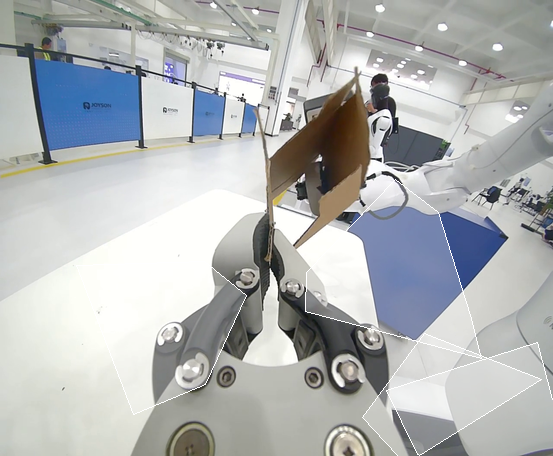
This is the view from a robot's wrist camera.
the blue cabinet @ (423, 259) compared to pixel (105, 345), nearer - Pixel (105, 345)
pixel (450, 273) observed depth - 97.2 cm
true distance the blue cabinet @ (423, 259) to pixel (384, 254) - 18.3 cm
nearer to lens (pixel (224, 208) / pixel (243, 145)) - Pixel (224, 208)
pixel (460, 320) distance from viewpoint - 161.0 cm
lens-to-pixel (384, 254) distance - 112.7 cm
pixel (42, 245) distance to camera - 124.0 cm
